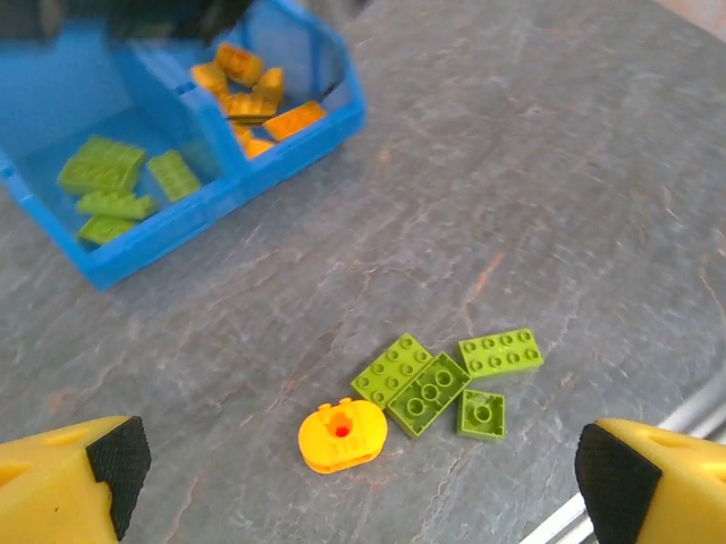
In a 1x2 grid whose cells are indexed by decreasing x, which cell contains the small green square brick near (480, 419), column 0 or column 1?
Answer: Column 0.
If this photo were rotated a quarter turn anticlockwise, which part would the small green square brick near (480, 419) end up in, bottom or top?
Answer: Top.
